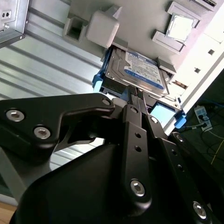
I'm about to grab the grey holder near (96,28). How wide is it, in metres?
Best guess: 0.029 m.
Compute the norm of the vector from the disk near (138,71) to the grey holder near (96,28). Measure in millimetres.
approx 89 mm
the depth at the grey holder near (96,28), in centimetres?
The grey holder near (96,28) sits about 18.6 cm away.
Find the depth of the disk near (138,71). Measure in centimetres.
Roughly 25.5 cm.
